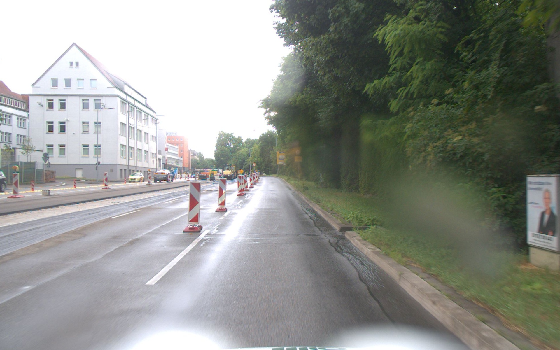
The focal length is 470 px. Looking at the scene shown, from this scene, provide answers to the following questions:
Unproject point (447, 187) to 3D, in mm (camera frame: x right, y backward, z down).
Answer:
(3312, -9594, 296)

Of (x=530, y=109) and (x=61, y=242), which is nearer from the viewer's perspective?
(x=530, y=109)

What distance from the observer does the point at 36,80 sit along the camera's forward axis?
7990 centimetres

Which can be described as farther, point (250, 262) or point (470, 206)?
point (470, 206)

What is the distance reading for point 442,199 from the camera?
31.9 ft

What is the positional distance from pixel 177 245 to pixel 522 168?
7050mm

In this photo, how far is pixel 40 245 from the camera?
9.92 metres

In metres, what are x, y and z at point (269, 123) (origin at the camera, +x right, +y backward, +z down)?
(-1.09, -34.45, -3.40)

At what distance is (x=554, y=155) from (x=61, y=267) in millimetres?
8730

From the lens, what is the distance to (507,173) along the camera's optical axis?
9120 mm

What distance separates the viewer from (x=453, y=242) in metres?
8.38

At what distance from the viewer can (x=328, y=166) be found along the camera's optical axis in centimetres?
3317

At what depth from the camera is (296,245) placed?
9984mm

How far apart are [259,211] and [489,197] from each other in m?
11.0

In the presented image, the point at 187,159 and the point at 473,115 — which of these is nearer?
the point at 473,115

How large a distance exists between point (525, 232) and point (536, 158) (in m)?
1.27

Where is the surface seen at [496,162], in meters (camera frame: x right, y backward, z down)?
(3.87, -8.60, -0.16)

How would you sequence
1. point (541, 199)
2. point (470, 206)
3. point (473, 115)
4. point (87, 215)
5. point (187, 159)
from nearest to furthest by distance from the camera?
point (541, 199) → point (470, 206) → point (473, 115) → point (187, 159) → point (87, 215)

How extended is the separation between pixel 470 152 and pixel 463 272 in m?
3.44

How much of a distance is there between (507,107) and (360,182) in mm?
19230

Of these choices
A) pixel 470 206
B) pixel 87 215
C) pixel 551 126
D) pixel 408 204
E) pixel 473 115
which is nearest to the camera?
pixel 551 126

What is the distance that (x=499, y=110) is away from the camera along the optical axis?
8682mm

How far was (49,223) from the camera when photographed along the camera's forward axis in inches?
551
